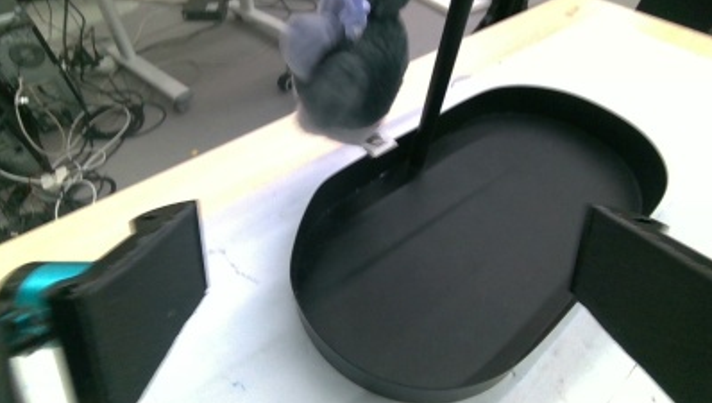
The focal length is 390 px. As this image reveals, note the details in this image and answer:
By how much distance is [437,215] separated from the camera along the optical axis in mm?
281

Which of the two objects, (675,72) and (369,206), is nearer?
(369,206)

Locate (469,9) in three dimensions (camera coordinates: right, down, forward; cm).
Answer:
(6.2, -10.4, 21.1)

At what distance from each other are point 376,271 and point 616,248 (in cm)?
17.6

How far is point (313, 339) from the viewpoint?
0.689 ft

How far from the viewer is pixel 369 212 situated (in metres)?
0.281

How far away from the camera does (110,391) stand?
0.059 meters

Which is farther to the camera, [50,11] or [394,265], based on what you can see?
[50,11]

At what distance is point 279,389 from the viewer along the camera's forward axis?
20.4 cm

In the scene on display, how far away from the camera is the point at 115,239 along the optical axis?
28.5 centimetres

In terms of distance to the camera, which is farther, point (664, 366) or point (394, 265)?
point (394, 265)

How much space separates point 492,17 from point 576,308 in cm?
126.0

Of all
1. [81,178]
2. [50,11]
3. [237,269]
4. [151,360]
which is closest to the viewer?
[151,360]

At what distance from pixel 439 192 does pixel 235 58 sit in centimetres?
162.0

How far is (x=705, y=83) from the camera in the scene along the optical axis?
404 millimetres

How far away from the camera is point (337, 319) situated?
0.749 feet

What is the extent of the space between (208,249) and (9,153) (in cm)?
125.3

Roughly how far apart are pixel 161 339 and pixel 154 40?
2066 millimetres

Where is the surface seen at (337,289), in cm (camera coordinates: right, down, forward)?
(-1.2, 5.4, 24.1)

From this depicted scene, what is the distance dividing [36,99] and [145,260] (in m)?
1.560

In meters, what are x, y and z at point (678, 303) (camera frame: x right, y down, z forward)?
(0.056, 0.018, 0.068)

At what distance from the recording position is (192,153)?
1.283m

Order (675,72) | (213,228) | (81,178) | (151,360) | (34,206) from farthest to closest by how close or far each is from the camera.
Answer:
(81,178), (34,206), (675,72), (213,228), (151,360)
